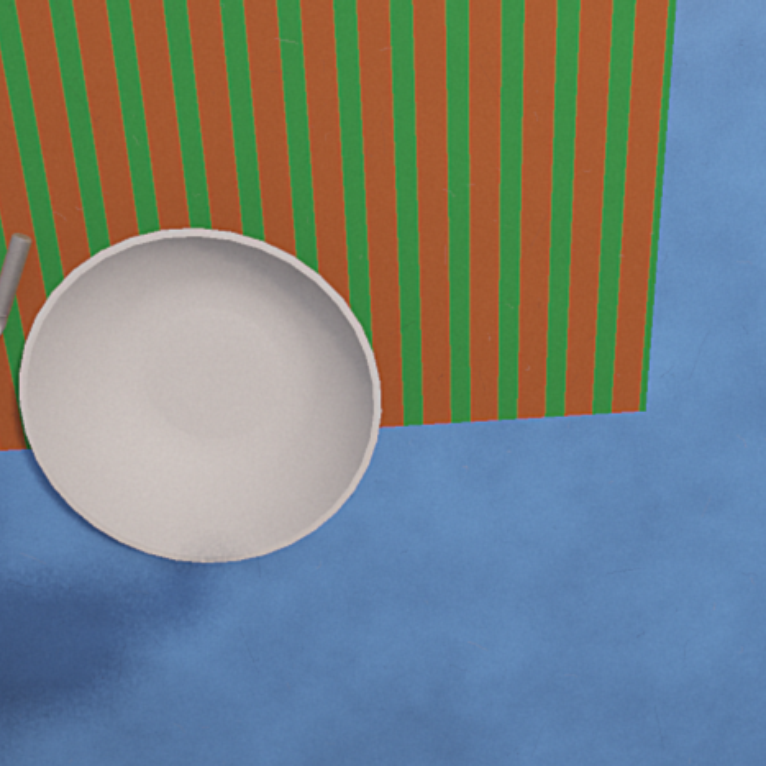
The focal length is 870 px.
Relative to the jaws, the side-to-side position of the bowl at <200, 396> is 75 millimetres left.
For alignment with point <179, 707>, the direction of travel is left.
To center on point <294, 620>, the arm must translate left.
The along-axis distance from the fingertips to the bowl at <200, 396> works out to 301 millimetres.
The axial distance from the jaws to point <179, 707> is 306 millimetres.
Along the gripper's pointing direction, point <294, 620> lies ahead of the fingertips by 308 millimetres.
